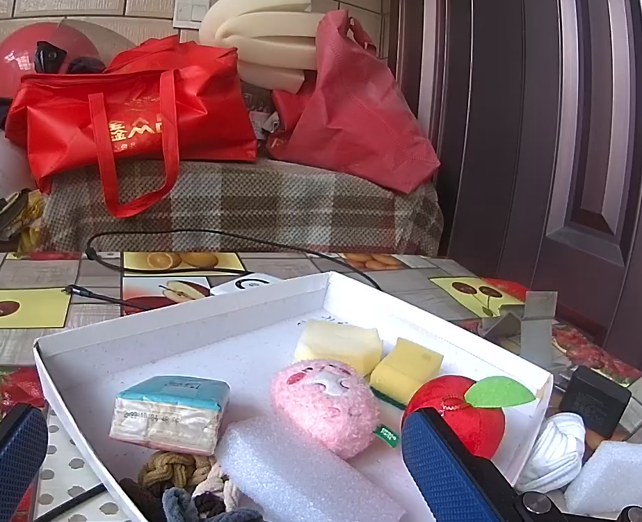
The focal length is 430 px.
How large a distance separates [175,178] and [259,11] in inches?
14.68

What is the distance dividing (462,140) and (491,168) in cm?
9.4

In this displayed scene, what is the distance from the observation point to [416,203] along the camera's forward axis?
0.785m

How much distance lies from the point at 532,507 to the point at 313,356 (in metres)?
0.249

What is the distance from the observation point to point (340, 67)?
706 mm

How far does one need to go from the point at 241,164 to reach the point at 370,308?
421mm

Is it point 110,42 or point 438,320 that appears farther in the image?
point 110,42

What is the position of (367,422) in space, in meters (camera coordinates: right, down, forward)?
(0.028, 0.087, 0.225)

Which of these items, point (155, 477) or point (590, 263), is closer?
point (155, 477)

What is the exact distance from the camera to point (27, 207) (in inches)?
24.38

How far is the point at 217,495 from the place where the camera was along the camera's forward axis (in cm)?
17.0

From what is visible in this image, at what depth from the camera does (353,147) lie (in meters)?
0.737

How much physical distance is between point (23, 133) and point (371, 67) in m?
0.632

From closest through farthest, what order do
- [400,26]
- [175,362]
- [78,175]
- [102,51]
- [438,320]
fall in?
1. [175,362]
2. [438,320]
3. [78,175]
4. [102,51]
5. [400,26]

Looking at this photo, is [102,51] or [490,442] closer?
[490,442]

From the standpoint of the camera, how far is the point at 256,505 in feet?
0.545

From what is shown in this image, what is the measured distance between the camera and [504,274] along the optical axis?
36.98 inches

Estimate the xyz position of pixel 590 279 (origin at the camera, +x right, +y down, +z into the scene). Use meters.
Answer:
(0.544, 0.023, 0.734)

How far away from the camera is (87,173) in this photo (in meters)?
0.584

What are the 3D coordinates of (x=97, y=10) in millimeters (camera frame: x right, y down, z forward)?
(-475, -599, 772)

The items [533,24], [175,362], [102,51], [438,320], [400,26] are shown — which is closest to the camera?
[175,362]

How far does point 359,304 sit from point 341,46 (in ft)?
1.624

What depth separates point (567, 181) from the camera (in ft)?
2.580
